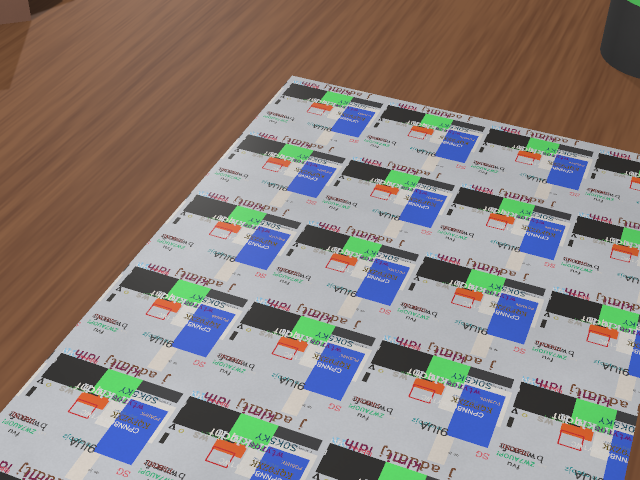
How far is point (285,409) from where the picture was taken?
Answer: 36 cm
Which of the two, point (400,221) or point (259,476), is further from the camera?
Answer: Point (400,221)
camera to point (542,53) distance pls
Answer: 57 cm
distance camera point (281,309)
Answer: 40 cm
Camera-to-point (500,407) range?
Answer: 36 cm
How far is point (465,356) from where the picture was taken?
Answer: 38 cm
